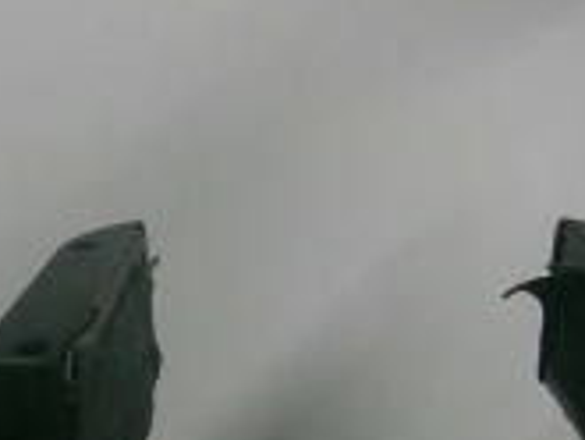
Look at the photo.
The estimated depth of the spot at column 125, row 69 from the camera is 6.4 inches.
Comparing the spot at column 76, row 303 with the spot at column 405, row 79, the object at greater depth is the spot at column 405, row 79.
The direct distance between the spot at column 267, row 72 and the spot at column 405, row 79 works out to 1.2 inches.
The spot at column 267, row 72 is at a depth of 6.6 inches.
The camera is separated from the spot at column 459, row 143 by 6.5 inches.
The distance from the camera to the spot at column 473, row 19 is 7.2 inches.
